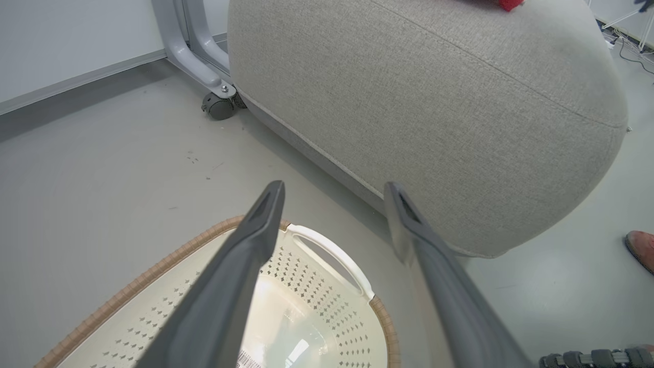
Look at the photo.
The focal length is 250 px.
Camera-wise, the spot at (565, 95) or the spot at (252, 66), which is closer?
the spot at (565, 95)

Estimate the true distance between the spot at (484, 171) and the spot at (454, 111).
7.3 cm

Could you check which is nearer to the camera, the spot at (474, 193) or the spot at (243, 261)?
the spot at (243, 261)

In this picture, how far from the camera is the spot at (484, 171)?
26.5 cm

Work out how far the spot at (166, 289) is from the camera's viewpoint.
25.0 cm

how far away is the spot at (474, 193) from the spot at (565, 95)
12.6 cm

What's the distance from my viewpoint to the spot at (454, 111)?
25.6 cm

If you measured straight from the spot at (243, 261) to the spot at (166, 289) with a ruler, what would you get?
24.8 cm

